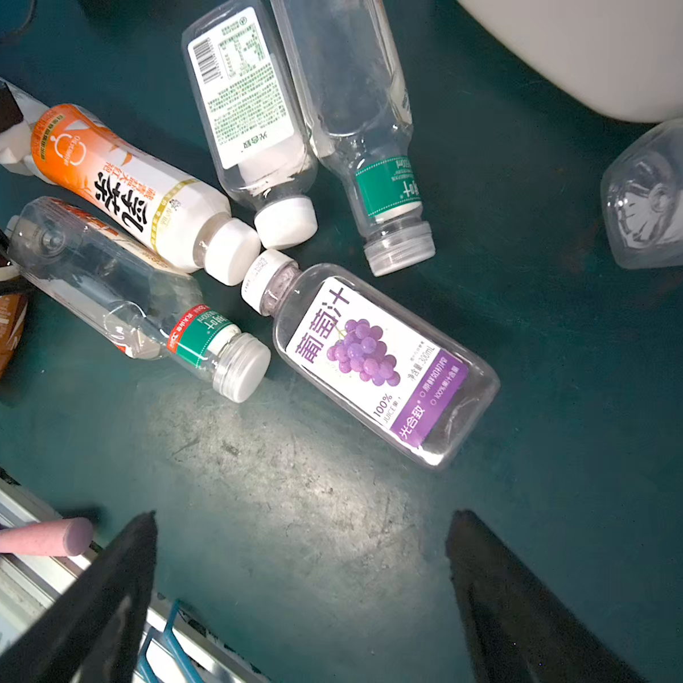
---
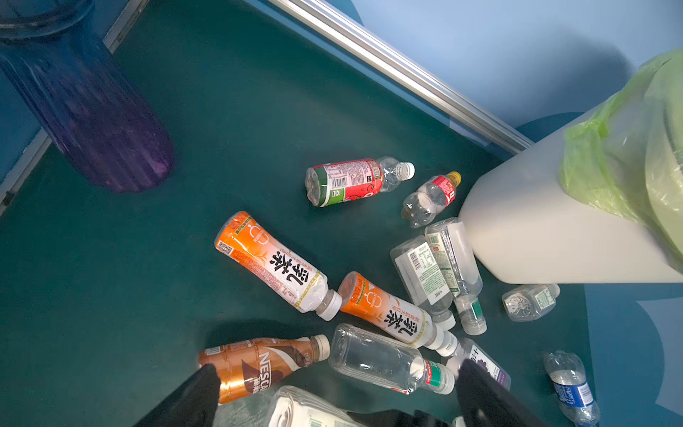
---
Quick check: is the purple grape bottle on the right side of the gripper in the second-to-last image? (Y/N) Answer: Y
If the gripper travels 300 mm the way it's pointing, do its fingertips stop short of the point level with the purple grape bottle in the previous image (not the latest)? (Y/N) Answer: N
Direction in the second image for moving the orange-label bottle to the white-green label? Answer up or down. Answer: up
